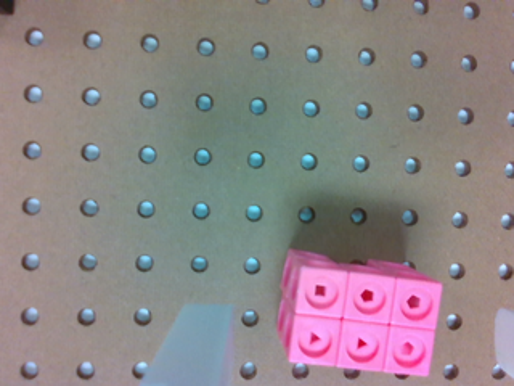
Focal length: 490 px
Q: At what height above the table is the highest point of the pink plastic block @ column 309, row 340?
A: 4.0 cm.
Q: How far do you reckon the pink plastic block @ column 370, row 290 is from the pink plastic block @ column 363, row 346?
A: 2.4 cm.
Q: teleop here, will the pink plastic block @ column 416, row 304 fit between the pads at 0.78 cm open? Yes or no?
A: No.
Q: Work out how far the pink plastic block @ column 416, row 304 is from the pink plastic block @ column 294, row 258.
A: 5.4 cm.
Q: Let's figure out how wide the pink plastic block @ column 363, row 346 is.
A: 1.9 cm.
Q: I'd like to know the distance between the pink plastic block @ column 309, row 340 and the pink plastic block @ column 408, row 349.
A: 4.3 cm.
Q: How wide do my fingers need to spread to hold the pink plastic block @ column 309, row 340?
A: 2.1 cm.
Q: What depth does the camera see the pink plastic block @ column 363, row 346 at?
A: 20.3 cm.
